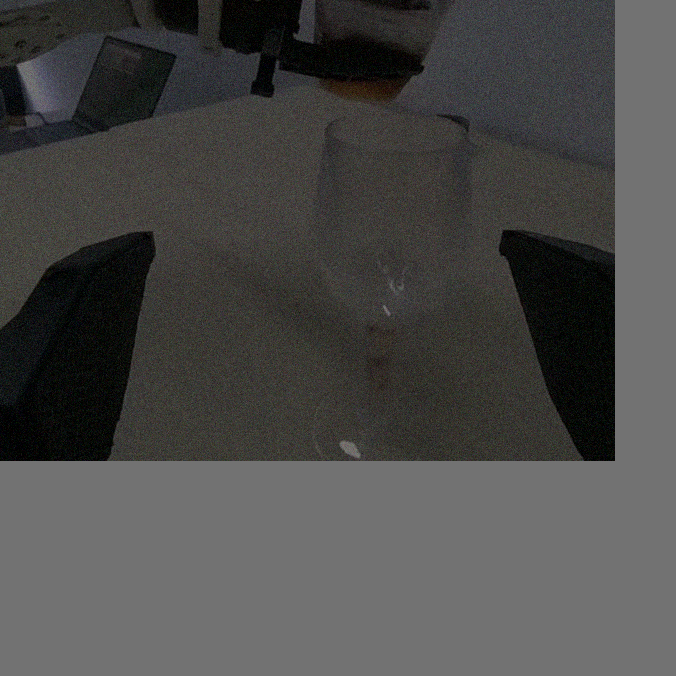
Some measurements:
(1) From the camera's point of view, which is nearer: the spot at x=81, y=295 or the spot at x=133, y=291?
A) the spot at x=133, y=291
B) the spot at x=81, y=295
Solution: B) the spot at x=81, y=295
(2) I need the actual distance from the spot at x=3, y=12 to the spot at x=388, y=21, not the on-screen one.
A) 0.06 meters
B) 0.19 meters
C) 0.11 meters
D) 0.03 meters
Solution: B) 0.19 meters
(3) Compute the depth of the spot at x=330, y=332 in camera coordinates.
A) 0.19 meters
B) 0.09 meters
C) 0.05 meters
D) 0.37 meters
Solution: D) 0.37 meters
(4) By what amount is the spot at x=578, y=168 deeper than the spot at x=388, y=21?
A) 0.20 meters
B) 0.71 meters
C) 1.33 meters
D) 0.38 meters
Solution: D) 0.38 meters
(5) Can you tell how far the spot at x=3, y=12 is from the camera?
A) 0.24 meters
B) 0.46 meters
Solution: A) 0.24 meters
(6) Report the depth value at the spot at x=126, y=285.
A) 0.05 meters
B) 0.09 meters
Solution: B) 0.09 meters
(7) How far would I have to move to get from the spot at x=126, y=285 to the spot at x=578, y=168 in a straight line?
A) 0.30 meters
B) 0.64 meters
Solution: B) 0.64 meters
